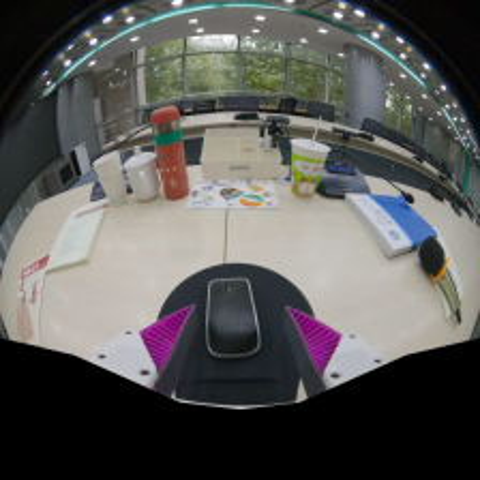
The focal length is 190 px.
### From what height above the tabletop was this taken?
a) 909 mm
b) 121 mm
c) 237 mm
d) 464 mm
c

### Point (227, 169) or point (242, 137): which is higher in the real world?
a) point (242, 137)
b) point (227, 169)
a

